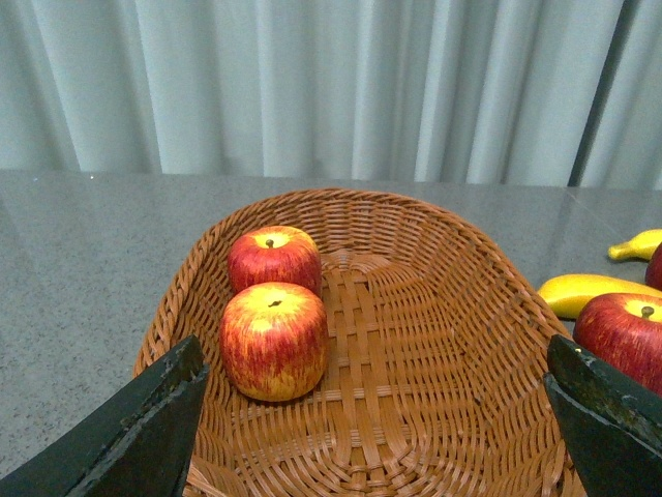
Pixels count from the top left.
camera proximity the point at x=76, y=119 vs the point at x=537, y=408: point at x=537, y=408
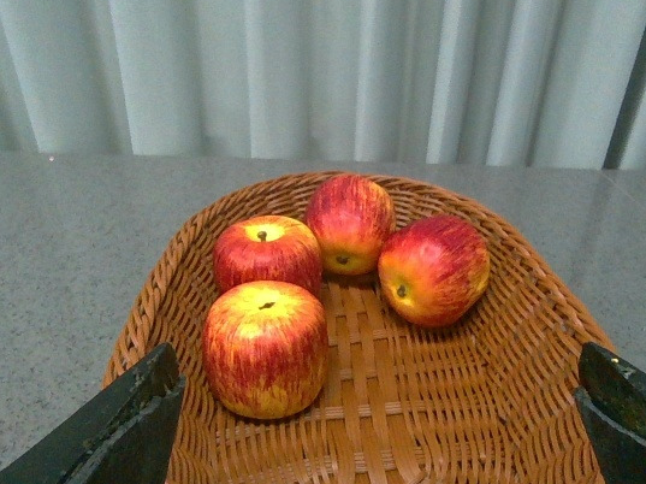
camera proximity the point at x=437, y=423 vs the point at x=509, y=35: point at x=437, y=423
